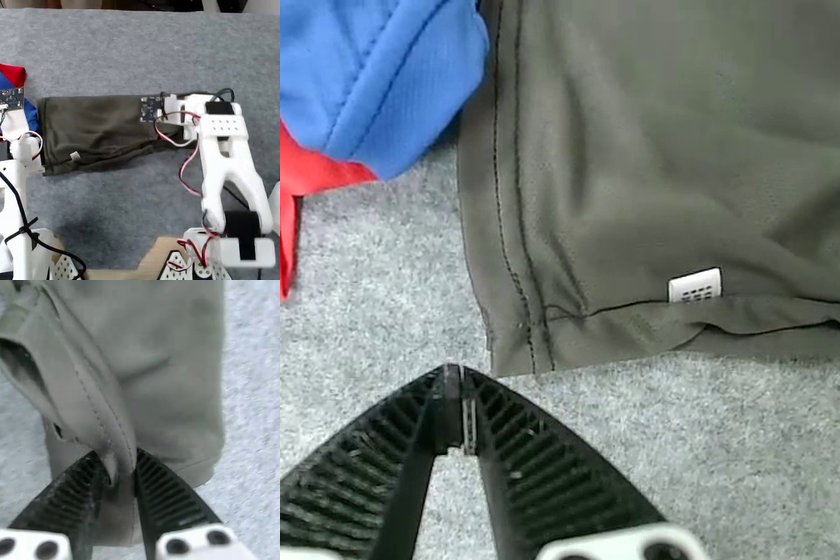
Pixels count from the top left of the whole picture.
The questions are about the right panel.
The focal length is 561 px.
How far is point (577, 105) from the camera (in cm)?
18.3
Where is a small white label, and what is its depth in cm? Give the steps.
Position in the image: (695, 285)
Edges: (667, 290), (721, 281)
Span in pixels = sqrt((721 - 667)^2 + (290 - 281)^2) = 55 px
Real span: about 1.8 cm
Distance from the camera = focal length * real span / span in pixels = 561 * 1.8 / 55 = 18.4 cm
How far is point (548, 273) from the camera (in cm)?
18.6
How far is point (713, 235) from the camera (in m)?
0.185
